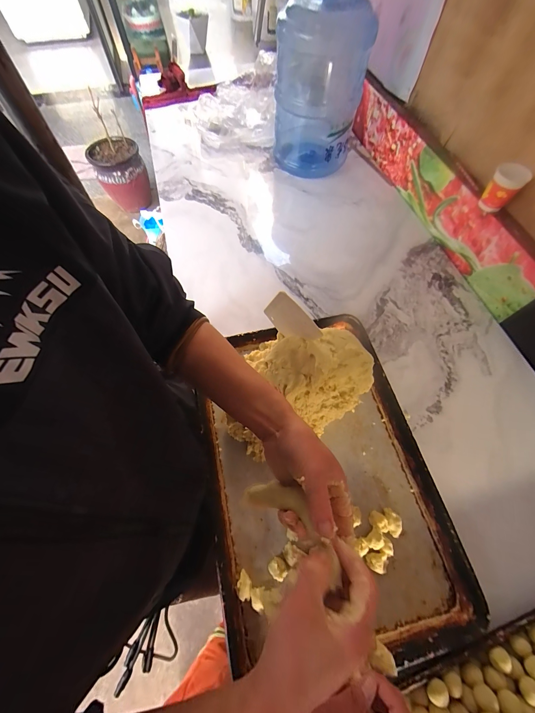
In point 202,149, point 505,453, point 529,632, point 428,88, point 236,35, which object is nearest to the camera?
point 529,632

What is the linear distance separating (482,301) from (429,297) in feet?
0.459

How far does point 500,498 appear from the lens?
534mm

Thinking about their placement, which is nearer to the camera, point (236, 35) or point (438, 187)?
point (438, 187)

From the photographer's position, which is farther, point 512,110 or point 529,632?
point 512,110

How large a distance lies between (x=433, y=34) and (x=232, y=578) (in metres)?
1.367

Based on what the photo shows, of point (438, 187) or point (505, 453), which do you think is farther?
point (438, 187)

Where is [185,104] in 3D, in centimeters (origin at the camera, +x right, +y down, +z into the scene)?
(-35.3, -108.5, 116.9)

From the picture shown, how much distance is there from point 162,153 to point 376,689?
146.5 centimetres

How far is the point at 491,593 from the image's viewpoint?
0.455 m

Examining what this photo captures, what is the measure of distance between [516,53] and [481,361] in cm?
67.2

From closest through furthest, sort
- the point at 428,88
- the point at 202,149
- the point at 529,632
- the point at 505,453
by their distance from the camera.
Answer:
1. the point at 529,632
2. the point at 505,453
3. the point at 428,88
4. the point at 202,149

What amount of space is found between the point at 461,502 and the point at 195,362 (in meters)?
0.586

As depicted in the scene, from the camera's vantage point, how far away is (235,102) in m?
1.111

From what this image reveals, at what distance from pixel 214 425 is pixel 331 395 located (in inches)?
10.53

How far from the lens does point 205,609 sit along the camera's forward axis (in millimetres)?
1087

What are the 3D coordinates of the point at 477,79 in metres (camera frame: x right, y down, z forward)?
(0.524, -0.692, 0.677)

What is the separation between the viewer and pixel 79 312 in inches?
7.21

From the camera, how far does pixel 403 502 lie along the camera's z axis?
52.9 cm

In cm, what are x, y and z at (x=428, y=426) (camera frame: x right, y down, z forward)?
(35.5, 15.4, 59.8)

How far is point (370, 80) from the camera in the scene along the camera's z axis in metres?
0.953

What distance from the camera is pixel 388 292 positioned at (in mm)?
754

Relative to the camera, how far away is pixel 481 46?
2.155 ft
